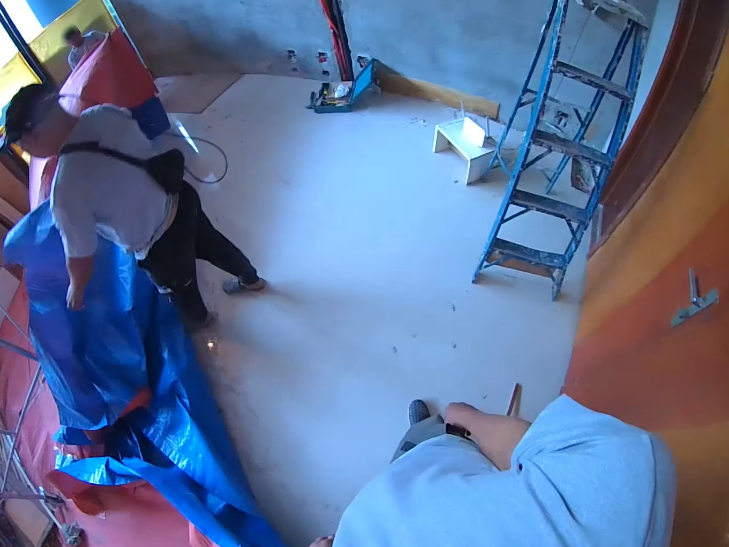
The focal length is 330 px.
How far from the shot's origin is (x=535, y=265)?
153.0 cm

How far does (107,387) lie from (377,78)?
9.689ft

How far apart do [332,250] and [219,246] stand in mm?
711

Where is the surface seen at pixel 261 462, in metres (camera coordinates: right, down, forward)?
(-0.533, 1.002, 1.478)

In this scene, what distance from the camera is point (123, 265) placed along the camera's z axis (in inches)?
57.03

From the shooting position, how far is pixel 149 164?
795 millimetres

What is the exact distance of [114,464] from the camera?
965 mm

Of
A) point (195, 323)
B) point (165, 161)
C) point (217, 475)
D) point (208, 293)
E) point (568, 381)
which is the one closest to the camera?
point (165, 161)

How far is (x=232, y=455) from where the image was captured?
4.224 ft

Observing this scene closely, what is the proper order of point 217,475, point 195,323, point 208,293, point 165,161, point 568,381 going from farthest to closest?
1. point 208,293
2. point 195,323
3. point 568,381
4. point 217,475
5. point 165,161

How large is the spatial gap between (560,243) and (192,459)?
2.92 metres

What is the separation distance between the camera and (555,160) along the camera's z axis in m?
1.68

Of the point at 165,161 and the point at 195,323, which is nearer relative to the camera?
the point at 165,161

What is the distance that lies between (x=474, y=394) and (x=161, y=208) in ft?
5.30

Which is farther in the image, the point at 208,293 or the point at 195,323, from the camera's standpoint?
the point at 208,293

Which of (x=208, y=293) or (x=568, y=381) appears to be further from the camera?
(x=208, y=293)

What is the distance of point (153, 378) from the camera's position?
1380 mm

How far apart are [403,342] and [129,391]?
147.8 centimetres

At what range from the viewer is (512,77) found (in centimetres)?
209.8

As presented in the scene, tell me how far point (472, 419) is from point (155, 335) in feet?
5.08

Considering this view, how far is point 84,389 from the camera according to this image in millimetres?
1211

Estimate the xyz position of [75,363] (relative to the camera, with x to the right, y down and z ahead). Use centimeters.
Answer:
(-159.8, 48.4, 126.0)

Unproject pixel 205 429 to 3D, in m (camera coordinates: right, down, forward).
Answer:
(-0.740, 0.738, 1.302)
